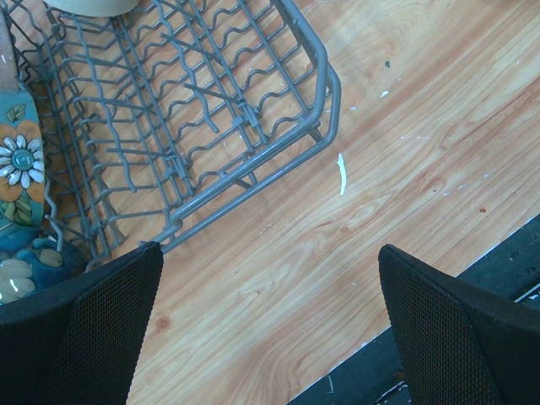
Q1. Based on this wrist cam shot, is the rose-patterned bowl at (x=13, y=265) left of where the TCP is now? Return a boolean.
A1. true

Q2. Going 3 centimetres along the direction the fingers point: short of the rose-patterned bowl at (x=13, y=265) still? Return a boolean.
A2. true

